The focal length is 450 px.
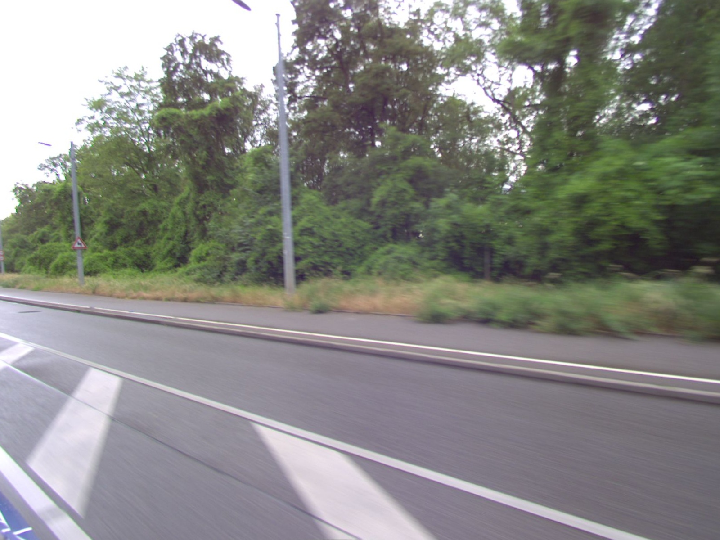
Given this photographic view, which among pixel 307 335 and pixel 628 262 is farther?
pixel 628 262

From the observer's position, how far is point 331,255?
17.3 m

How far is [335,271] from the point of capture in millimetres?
17034

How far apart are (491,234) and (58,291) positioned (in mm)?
26855

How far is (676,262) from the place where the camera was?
37.4 ft

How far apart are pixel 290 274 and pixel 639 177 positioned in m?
9.97

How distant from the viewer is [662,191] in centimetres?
1147

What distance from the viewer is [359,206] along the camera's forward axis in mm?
19918

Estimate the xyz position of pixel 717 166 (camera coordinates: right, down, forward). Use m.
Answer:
(7.85, -2.22, 10.21)

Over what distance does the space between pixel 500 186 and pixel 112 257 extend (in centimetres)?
2957

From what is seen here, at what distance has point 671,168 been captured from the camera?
1088cm

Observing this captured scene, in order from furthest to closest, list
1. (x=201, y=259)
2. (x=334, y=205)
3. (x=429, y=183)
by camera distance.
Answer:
(x=201, y=259), (x=334, y=205), (x=429, y=183)

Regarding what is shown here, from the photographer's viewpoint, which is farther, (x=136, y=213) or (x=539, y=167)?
(x=136, y=213)

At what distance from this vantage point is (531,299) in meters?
8.87

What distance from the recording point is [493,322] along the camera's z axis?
9.40 meters

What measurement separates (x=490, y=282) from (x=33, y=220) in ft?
250

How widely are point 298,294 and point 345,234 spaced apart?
12.9ft

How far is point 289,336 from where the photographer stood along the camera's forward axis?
30.4 ft

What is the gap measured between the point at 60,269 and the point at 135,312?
80.7ft

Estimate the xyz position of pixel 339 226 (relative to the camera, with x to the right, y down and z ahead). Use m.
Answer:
(-0.82, -1.68, 17.79)

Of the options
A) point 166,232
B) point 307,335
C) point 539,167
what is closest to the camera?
point 307,335

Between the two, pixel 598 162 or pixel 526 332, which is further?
pixel 598 162

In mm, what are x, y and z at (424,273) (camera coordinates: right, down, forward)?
(2139, 102, 15013)
